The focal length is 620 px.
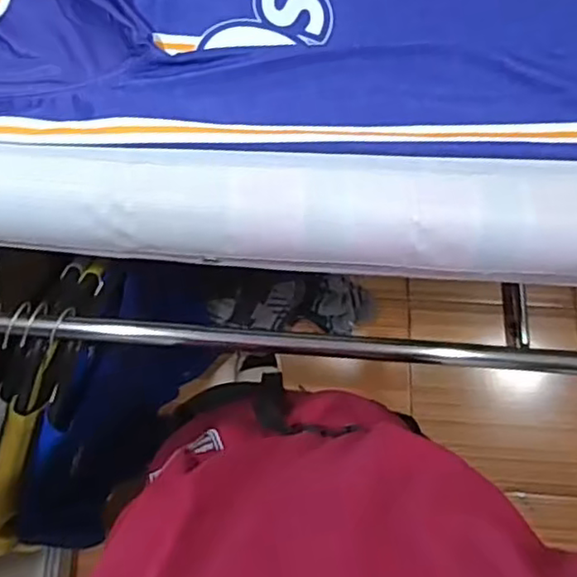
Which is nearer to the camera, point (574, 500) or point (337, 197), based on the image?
point (337, 197)

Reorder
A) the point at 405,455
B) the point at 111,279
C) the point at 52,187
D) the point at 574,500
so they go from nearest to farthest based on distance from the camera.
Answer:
1. the point at 405,455
2. the point at 52,187
3. the point at 111,279
4. the point at 574,500

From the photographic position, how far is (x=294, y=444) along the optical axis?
482mm

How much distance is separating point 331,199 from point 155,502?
0.250 m

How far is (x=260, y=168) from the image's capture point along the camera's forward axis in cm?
50.0

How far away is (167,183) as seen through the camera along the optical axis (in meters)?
0.495

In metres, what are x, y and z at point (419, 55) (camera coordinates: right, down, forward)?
(0.115, -0.206, 0.527)

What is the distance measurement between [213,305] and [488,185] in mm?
791

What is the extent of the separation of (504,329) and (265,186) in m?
1.148

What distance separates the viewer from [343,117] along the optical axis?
1.777 ft

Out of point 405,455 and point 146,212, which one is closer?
point 405,455

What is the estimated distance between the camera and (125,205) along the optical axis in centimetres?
49.8

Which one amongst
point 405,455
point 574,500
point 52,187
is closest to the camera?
point 405,455

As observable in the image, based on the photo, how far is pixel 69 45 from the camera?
0.506 meters

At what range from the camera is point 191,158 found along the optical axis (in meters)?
0.496

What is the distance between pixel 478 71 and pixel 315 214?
0.644ft

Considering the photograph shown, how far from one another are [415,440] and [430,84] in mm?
290

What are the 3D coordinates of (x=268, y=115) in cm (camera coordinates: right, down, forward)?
(-1.8, -15.3, 52.9)

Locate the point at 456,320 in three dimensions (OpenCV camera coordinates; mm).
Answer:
(382, 58, 1518)

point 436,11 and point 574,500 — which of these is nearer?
point 436,11

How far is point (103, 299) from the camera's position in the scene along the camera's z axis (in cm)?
76.1

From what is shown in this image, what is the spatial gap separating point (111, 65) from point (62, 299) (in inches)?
13.28

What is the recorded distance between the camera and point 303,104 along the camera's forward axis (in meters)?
0.532
